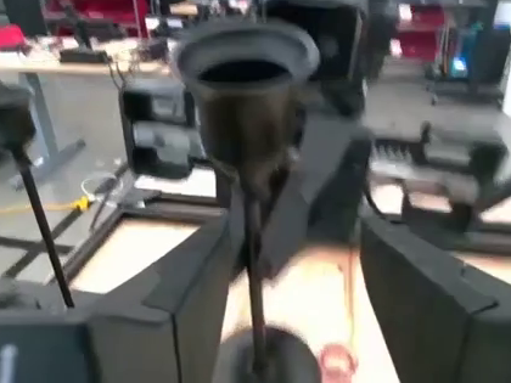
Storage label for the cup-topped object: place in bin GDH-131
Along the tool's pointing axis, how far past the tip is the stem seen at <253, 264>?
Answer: 1.7 centimetres
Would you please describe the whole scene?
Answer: This is a blurry indoor view of a workspace, with dark gripper jaws at the lower edge and a dark, cup-topped object on a thin stem in the middle. Behind it are black pieces of equipment and a pale surface with a dark frame. Farther back, there are cluttered desks and some red items.
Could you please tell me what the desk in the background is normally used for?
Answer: Working at or holding items
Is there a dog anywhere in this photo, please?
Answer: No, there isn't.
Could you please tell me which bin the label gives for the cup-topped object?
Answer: The label says it should go in bin GDH-131.
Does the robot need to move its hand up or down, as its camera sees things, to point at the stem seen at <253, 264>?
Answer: down
